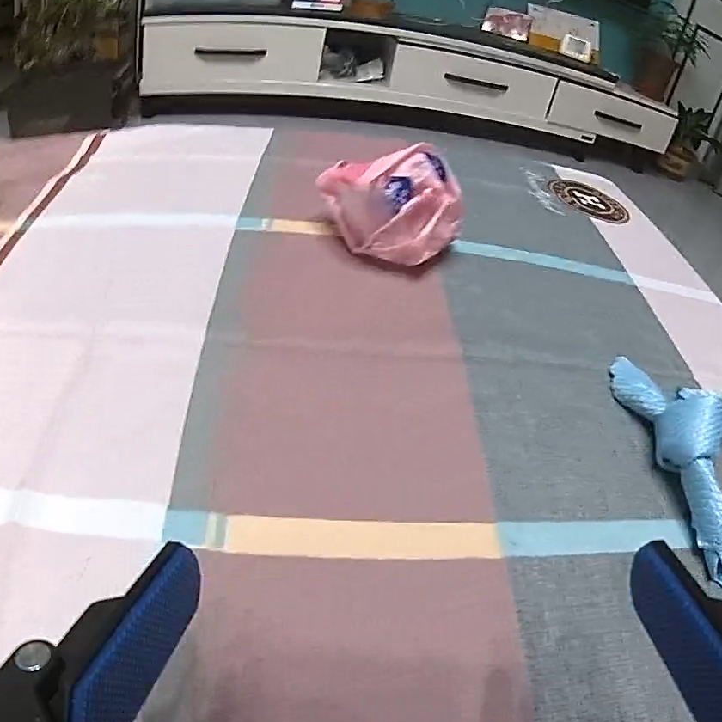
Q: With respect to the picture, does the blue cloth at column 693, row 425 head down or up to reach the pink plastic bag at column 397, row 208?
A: Up.
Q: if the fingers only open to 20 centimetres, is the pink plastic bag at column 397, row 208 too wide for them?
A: No.
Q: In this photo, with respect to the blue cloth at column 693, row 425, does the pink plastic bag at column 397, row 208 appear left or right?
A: Left.
